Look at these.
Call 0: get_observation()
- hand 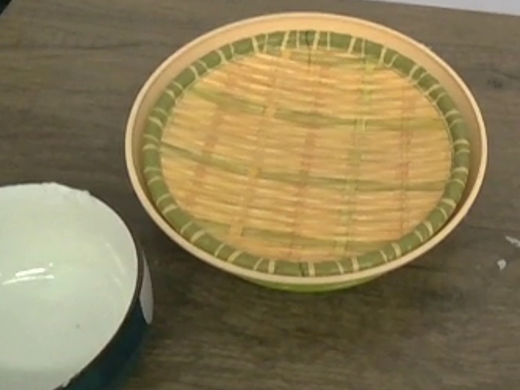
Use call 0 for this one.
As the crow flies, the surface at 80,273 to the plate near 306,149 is 13.6 centimeters.
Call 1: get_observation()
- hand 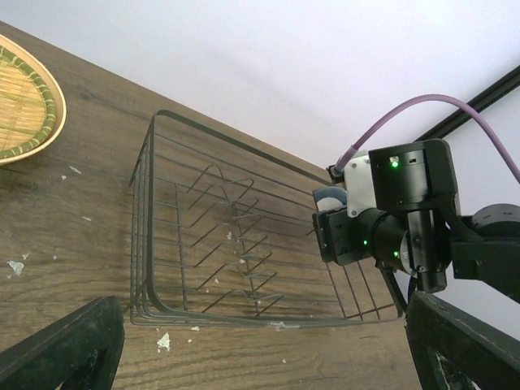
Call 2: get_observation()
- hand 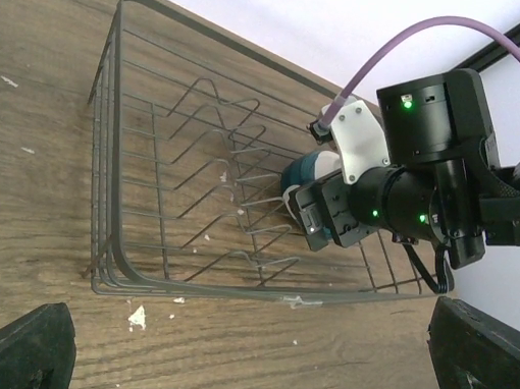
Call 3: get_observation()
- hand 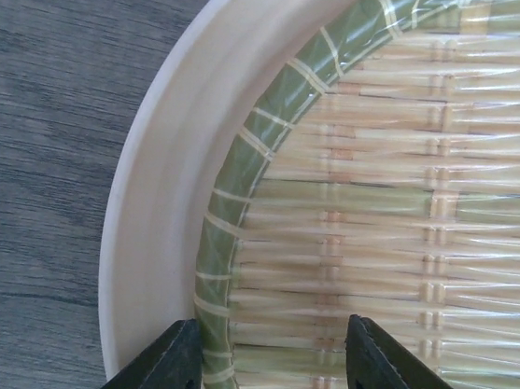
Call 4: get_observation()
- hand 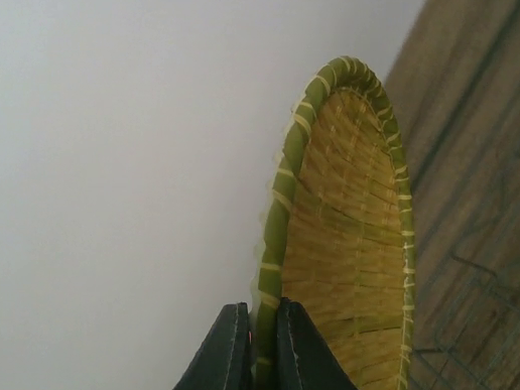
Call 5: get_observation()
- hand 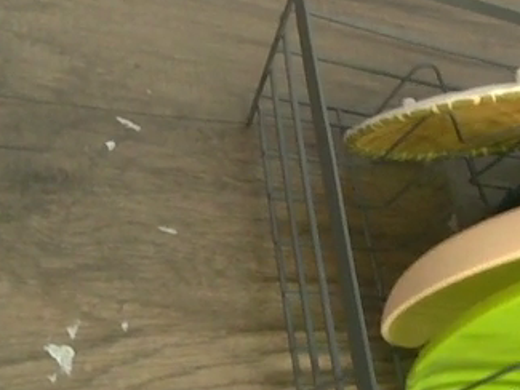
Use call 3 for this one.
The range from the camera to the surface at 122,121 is 11.6 centimeters.
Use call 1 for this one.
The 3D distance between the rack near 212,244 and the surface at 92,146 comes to 21.6 centimeters.
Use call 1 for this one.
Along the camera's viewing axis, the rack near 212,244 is 47.3 centimeters out.
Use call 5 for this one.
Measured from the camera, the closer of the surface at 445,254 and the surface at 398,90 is the surface at 445,254.
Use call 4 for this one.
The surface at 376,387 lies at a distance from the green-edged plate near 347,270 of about 6.4 centimeters.
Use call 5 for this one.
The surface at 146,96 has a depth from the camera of 38.6 centimeters.
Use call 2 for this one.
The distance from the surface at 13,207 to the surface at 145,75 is 22.5 centimeters.
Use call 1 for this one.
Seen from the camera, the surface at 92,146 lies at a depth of 43.2 centimeters.
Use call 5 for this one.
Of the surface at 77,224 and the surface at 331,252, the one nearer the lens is the surface at 77,224.
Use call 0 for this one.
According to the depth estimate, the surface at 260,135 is 36.0 centimeters from the camera.
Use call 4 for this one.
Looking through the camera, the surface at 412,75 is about 43.8 centimeters away.
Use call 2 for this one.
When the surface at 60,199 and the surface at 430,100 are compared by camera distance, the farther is the surface at 60,199.
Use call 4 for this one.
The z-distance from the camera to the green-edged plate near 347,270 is 17.0 centimeters.
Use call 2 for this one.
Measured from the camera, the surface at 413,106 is 28.3 centimeters away.
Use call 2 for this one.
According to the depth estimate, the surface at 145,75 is 45.9 centimeters from the camera.
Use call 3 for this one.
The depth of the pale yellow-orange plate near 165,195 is 9.1 centimeters.
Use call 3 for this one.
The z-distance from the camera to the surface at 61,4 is 11.5 centimeters.
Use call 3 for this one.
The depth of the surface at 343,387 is 9.7 centimeters.
